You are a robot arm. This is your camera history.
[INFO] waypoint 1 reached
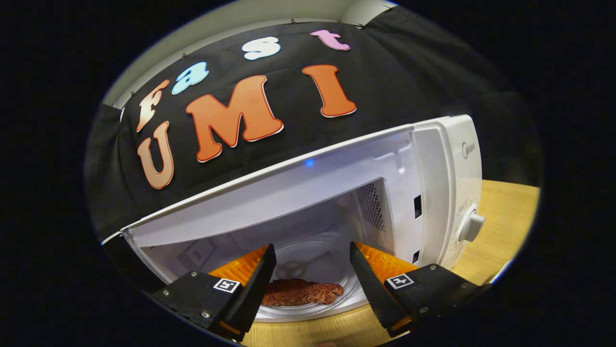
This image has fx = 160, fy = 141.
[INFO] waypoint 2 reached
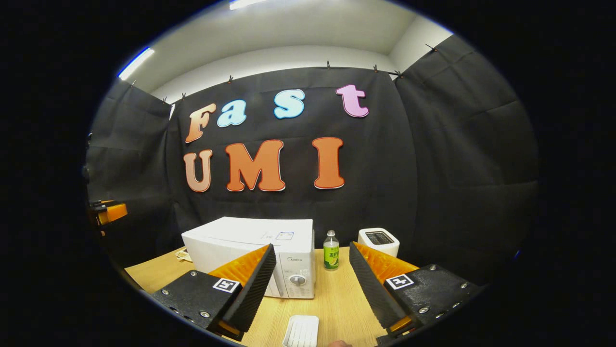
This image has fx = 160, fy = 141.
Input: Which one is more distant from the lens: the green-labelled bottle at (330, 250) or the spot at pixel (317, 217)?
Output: The spot at pixel (317, 217).
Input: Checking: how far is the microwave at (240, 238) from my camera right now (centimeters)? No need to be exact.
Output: 38 cm.
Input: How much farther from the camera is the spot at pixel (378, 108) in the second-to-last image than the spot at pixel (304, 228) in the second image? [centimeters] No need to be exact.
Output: 8 cm.
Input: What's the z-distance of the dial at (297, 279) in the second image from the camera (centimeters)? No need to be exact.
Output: 31 cm.
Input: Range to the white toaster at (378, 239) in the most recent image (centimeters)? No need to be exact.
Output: 49 cm.
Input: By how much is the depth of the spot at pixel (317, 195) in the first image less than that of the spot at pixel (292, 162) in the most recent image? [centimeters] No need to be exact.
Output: 72 cm.
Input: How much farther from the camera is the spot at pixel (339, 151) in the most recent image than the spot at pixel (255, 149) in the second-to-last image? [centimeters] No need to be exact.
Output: 30 cm.
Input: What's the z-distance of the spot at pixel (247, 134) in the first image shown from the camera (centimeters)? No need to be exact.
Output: 50 cm.
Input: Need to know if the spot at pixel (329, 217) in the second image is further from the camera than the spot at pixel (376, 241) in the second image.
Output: Yes.
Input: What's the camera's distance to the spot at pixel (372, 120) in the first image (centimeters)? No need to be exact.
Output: 57 cm.
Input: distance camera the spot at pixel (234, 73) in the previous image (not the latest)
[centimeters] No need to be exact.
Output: 47 cm.
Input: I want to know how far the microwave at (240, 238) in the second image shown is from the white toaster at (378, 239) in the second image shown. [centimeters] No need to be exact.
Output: 47 cm.
